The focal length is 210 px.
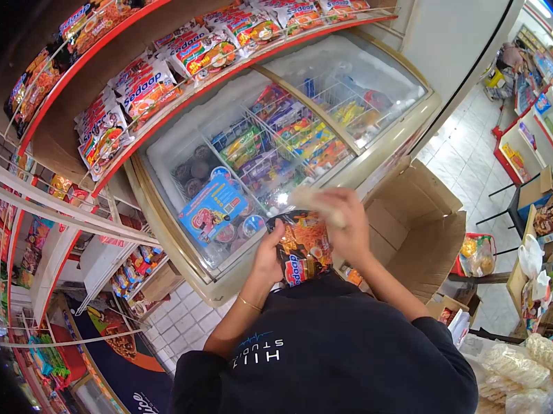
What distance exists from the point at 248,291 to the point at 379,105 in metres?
0.821

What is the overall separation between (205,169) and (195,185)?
7.4cm

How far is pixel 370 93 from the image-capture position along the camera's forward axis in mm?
755

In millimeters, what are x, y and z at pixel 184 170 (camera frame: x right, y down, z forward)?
(-397, -157, 840)

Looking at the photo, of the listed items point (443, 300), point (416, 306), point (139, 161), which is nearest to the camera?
point (416, 306)

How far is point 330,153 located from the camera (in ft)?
2.446

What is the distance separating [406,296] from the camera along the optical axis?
0.983ft

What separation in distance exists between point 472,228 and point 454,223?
4.488ft

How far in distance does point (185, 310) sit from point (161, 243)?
1.132m

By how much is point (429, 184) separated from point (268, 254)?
1.799 feet

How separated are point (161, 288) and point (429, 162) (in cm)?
223.7

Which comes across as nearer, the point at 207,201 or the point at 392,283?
the point at 392,283

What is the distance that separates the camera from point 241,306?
343mm

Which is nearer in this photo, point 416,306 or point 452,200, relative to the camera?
point 416,306

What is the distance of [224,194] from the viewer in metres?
0.547

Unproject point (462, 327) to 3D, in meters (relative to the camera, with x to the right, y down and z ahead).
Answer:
(0.985, 0.653, 0.658)

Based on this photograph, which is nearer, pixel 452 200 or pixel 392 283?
pixel 392 283

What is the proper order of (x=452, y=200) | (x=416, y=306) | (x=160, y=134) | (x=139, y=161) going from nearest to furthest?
(x=416, y=306)
(x=452, y=200)
(x=139, y=161)
(x=160, y=134)

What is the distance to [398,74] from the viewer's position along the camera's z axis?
0.667 metres

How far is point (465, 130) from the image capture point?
1430mm

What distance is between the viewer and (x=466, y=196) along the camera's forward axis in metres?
1.302

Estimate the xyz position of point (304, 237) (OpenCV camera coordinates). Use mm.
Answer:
(50, 54, 369)

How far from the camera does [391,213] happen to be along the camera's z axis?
83.2cm
